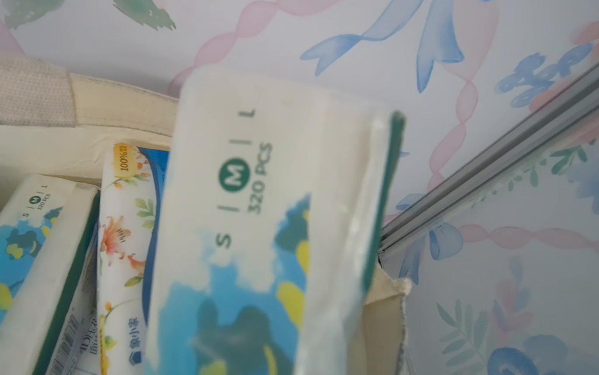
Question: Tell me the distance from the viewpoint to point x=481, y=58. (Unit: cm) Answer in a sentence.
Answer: The camera is separated from point x=481, y=58 by 37.9 centimetres.

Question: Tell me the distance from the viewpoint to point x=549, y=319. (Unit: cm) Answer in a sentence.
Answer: The camera is separated from point x=549, y=319 by 40.8 centimetres.

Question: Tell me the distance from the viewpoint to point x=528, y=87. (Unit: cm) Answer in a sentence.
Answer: The camera is separated from point x=528, y=87 by 42.2 centimetres.

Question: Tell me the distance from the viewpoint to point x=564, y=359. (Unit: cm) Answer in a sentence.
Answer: The camera is separated from point x=564, y=359 by 38.7 centimetres.

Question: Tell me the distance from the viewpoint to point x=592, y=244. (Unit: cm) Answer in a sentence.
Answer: The camera is separated from point x=592, y=244 by 39.2 centimetres.

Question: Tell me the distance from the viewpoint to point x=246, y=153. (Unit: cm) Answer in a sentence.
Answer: The camera is separated from point x=246, y=153 by 6.2 centimetres.

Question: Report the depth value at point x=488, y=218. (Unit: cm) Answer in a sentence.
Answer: The camera is separated from point x=488, y=218 by 50.0 centimetres.

